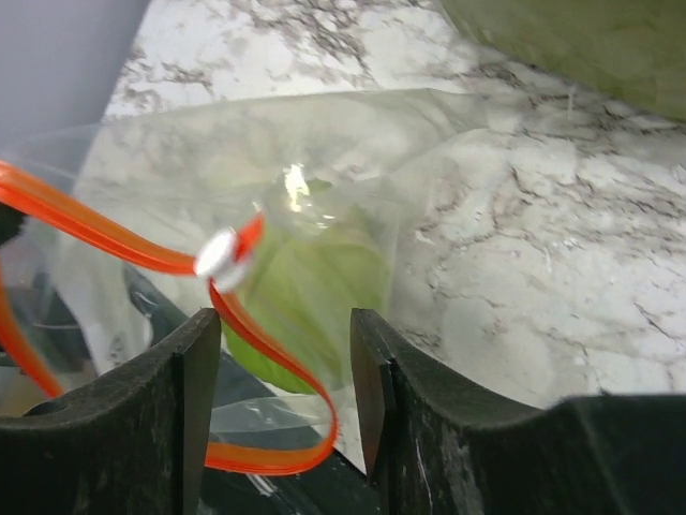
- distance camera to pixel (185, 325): 0.121 m
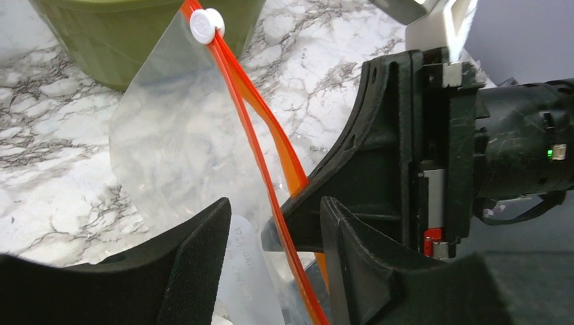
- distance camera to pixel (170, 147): 0.379 m
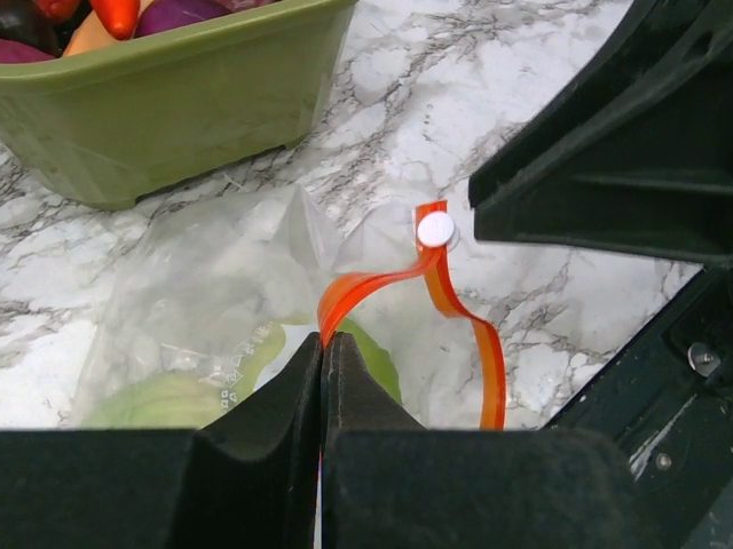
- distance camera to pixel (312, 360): 0.115 m
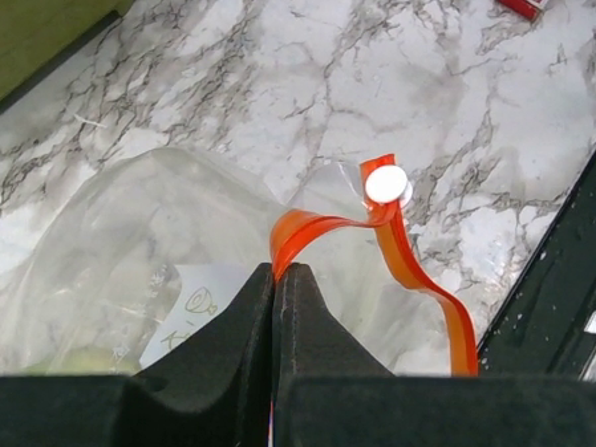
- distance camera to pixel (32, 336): 0.349 m
